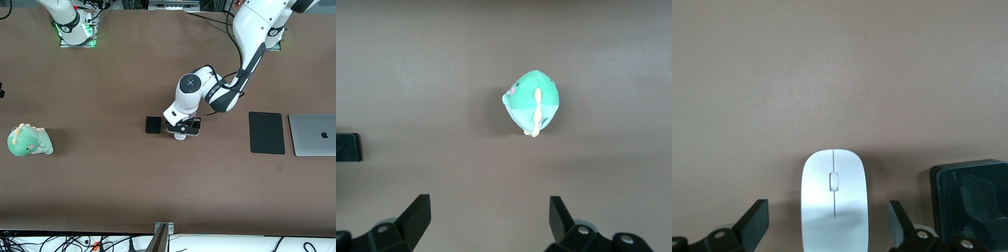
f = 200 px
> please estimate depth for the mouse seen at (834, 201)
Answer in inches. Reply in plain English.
The depth of the mouse seen at (834, 201) is 6.7 in.
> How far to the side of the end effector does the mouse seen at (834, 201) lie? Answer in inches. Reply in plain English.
To be in line with the mouse seen at (834, 201), the fingertips should slide 0.2 in to the right.
